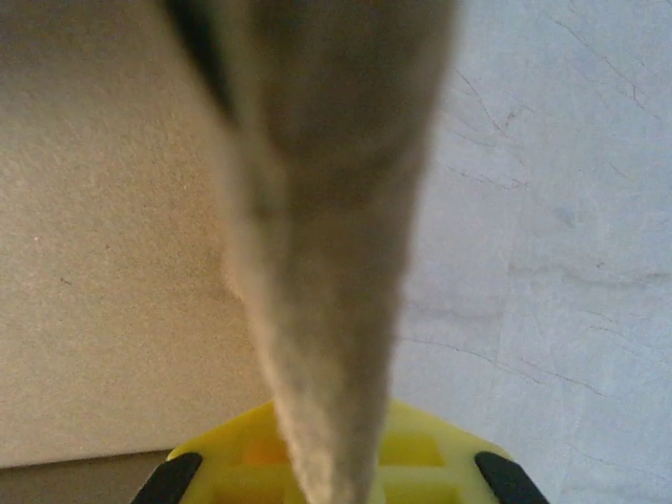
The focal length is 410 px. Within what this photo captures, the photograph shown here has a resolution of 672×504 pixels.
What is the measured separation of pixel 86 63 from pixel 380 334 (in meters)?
0.15

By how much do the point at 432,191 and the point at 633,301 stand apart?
0.13 meters

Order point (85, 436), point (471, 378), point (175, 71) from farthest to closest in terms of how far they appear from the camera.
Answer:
point (471, 378)
point (85, 436)
point (175, 71)

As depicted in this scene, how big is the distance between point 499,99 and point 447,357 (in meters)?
0.11

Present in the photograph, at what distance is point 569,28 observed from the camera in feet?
0.55

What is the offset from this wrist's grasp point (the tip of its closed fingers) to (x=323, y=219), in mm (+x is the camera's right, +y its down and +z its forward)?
(-4, -48, 69)

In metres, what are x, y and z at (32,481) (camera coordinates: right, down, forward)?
(-0.115, 0.087, 0.157)

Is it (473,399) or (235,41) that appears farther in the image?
(473,399)

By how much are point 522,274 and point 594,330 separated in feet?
0.18

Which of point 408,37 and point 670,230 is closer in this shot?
point 408,37

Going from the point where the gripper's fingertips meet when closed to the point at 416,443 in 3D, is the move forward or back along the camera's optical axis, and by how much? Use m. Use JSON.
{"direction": "back", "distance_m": 0.022}

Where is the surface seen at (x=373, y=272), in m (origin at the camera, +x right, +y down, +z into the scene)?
(0.017, 0.008, 0.170)

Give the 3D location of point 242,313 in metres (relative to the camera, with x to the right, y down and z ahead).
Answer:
(-0.035, 0.024, 0.163)

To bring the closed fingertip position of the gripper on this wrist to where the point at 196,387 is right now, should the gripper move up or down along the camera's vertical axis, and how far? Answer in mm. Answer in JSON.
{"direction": "down", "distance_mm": 20}

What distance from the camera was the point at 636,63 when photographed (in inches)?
6.97

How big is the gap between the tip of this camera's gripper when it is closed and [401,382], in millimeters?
102

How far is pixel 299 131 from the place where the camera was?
0.504 feet

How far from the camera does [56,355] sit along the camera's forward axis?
15.2 cm

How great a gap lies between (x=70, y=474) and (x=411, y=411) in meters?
0.15

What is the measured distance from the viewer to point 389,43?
153 mm

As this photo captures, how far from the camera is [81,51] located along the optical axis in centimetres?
13.3

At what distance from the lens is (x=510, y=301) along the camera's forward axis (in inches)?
7.50

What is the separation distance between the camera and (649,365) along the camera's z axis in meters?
0.22

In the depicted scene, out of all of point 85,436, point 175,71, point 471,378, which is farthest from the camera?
point 471,378

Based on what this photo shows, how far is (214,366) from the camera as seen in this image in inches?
6.56

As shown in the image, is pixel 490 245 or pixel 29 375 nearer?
pixel 29 375

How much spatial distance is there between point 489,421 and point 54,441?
19.2cm
